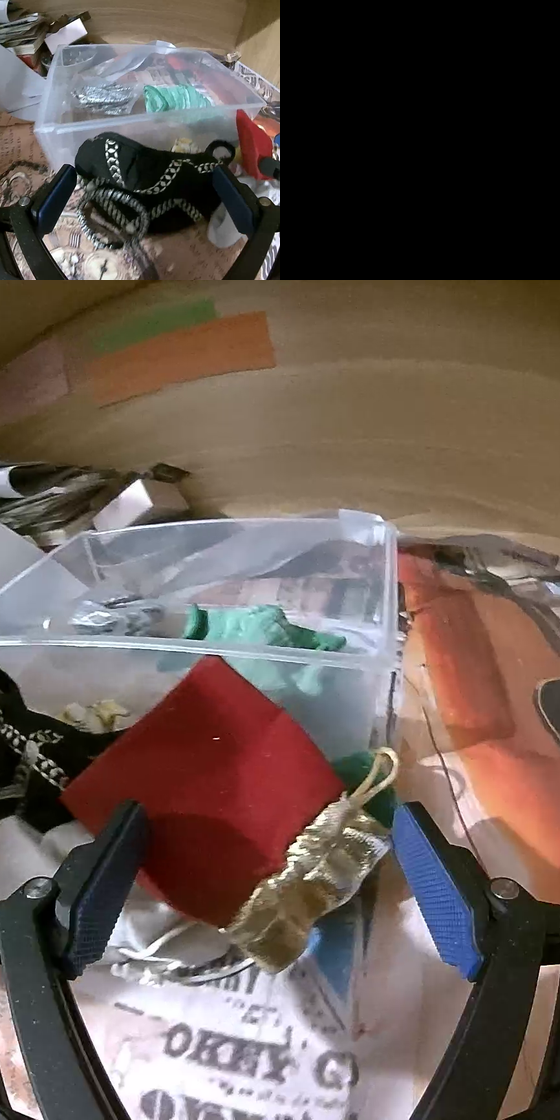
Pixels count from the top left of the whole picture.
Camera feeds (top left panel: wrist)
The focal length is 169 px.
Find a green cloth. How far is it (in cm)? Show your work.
Location: (172, 99)
Opposite edges: (144, 99), (206, 97)
Size in the image = sqrt((206 - 144)**2 + (99 - 97)**2) = 62 px
Real size ~ 9.1 cm
Depth = focal length * real size / size in the image = 169 * 9.1 / 62 = 24.8 cm
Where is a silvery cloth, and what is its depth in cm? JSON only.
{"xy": [104, 97], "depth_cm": 19.3}
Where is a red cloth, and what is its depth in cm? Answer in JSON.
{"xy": [252, 144], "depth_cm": 13.7}
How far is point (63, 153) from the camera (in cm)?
12.0
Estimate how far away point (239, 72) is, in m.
0.440
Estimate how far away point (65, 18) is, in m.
0.229
